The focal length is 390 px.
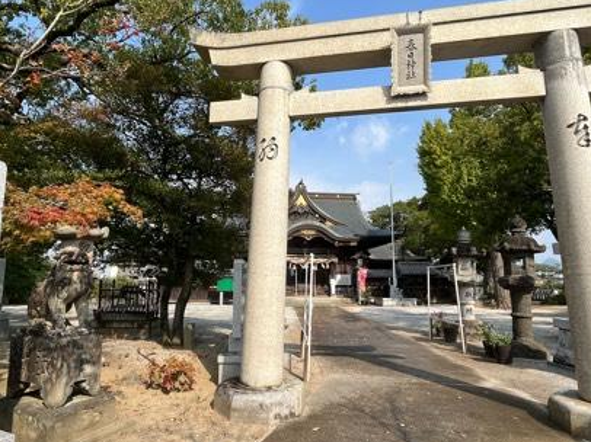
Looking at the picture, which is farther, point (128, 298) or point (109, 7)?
point (128, 298)

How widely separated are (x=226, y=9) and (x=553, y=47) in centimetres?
635

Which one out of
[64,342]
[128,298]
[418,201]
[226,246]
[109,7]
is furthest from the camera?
[418,201]

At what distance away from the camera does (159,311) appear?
12641mm

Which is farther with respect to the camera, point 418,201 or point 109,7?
point 418,201

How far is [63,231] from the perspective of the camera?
5.19 meters

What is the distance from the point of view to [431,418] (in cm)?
530

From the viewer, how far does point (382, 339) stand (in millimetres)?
12794

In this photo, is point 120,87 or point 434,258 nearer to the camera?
point 120,87

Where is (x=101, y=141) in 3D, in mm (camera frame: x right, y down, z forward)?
(-4494, -1816, 8904)

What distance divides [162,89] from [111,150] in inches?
76.9

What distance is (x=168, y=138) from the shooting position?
32.5ft

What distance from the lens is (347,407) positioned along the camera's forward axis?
569 cm

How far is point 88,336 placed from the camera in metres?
4.94

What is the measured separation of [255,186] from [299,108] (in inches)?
54.8

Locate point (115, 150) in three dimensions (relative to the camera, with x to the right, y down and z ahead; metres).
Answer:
(-4.24, -1.65, 9.08)

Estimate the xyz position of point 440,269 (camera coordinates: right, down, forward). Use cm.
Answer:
(528, 181, 1474)

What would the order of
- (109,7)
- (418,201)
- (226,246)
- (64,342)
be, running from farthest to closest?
(418,201), (226,246), (109,7), (64,342)

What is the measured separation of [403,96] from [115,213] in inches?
292

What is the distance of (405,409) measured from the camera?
5.65 metres

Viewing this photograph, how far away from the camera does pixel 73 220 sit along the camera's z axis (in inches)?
230

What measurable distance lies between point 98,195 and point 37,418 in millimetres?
3831

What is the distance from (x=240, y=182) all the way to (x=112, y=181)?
3.13 m
